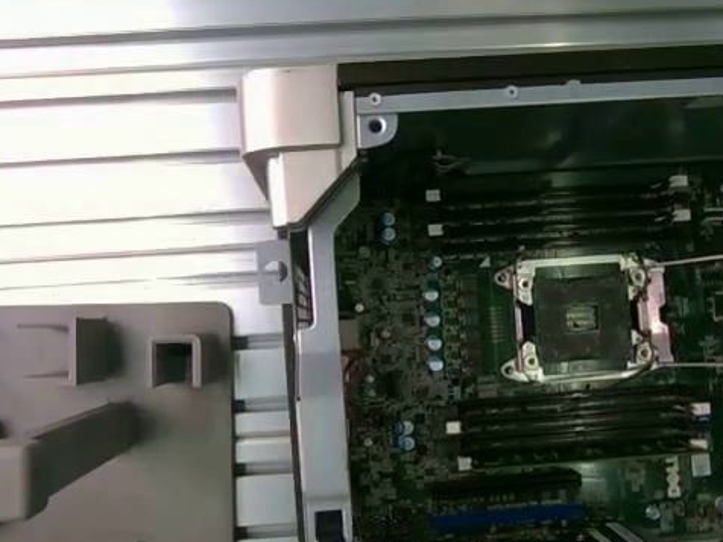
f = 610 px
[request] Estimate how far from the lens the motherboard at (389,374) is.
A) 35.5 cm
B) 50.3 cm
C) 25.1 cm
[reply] A) 35.5 cm
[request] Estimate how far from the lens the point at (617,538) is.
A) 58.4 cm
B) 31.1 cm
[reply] B) 31.1 cm
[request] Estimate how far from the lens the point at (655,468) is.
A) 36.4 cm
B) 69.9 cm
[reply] A) 36.4 cm
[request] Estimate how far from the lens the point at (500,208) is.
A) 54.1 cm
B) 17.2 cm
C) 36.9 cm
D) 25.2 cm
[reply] C) 36.9 cm
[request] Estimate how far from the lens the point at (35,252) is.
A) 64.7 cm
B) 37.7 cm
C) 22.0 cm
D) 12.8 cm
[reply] B) 37.7 cm
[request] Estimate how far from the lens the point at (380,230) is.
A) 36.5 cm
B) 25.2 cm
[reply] A) 36.5 cm
